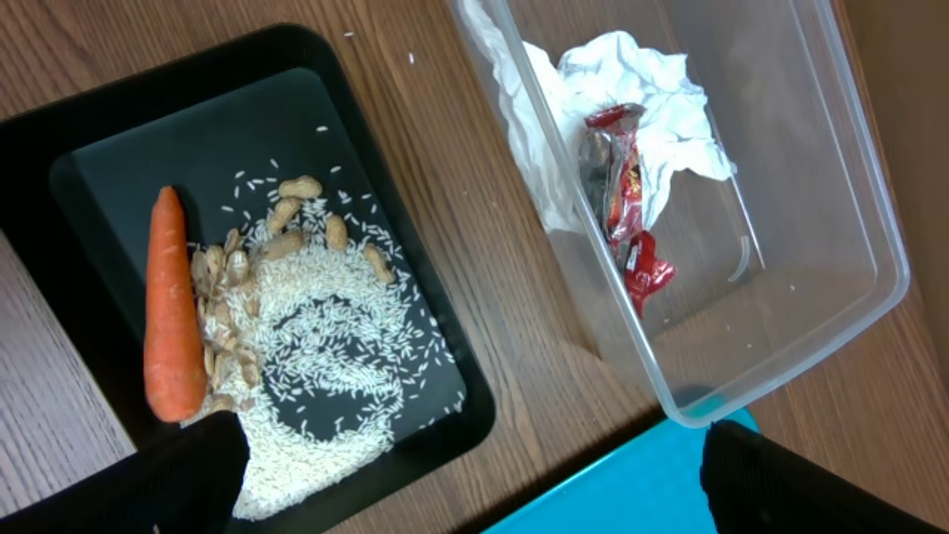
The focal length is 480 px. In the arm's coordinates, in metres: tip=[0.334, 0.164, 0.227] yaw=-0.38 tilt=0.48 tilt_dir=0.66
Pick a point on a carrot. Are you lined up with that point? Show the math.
Carrot: at (175, 378)
Going straight down, the gripper lands at: (385, 303)
Error right in the picture ≈ -0.118 m
Error up in the picture ≈ -0.038 m
Picture right, in the arm's axes = (cos(yaw), sin(yaw)) = (cos(-0.38), sin(-0.38)) = (0.929, -0.371)
Picture up, in the arm's axes = (-sin(yaw), cos(yaw)) = (0.371, 0.929)
Move = error right × picture right + error up × picture up = -0.118 × (0.929, -0.371) + (-0.038) × (0.371, 0.929) = (-0.124, 0.008) m
New position = tip + move = (0.334, 0.164) + (-0.124, 0.008) = (0.210, 0.172) m
Distance to move = √((-0.124)² + 0.008²) = 0.124 m
Lined up (within 0.02 m)? 0.124 ≥ 0.02, so no
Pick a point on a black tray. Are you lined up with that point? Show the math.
Black tray: at (80, 251)
Going straight down, the gripper lands at: (385, 303)
Error right in the picture ≈ -0.174 m
Error up in the picture ≈ 0.033 m
Picture right, in the arm's axes = (cos(yaw), sin(yaw)) = (cos(-0.38), sin(-0.38)) = (0.929, -0.371)
Picture up, in the arm's axes = (-sin(yaw), cos(yaw)) = (0.371, 0.929)
Move = error right × picture right + error up × picture up = -0.174 × (0.929, -0.371) + 0.033 × (0.371, 0.929) = (-0.149, 0.095) m
New position = tip + move = (0.334, 0.164) + (-0.149, 0.095) = (0.185, 0.259) m
Distance to move = √((-0.149)² + 0.095²) = 0.177 m
Lined up (within 0.02 m)? 0.177 ≥ 0.02, so no
